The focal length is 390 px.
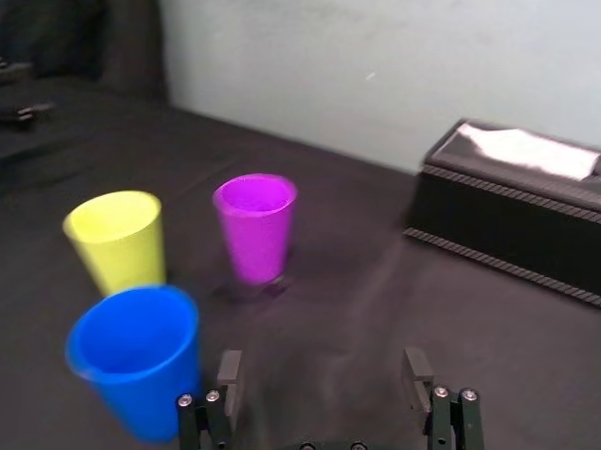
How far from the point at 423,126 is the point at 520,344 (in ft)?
1.79

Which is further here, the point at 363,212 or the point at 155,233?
the point at 363,212

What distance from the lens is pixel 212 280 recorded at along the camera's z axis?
0.36 metres

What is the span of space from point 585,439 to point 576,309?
0.419ft

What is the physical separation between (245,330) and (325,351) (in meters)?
0.07

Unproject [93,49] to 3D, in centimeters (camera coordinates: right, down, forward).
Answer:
(-46.3, -39.3, 87.7)

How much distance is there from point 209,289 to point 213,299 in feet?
0.04

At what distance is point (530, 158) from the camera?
0.36 m

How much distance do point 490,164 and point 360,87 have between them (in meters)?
0.50

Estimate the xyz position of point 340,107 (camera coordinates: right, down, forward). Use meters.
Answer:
(0.085, -0.252, 0.846)

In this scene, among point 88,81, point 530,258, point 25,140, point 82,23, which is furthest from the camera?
point 88,81

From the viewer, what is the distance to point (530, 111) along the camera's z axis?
25.99 inches

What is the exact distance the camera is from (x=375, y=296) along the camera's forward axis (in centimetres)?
34.9

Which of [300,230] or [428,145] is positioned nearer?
[300,230]

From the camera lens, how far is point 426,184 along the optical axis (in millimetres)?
375

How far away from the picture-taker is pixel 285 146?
59.5 cm

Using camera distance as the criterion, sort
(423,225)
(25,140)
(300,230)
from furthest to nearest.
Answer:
1. (25,140)
2. (300,230)
3. (423,225)

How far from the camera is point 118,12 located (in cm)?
86.3

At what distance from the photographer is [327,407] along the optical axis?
0.26 meters

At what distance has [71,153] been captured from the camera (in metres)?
0.56

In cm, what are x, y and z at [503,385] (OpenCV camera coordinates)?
(14.7, 11.6, 27.9)

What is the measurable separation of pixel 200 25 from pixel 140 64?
174 mm
